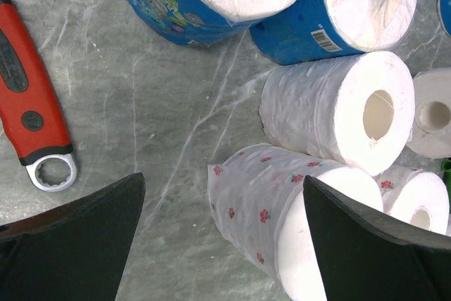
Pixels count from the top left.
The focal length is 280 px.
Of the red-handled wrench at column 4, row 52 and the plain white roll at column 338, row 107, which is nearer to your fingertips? plain white roll
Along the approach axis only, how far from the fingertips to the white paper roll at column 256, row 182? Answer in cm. 4
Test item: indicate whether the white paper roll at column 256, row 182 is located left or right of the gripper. right
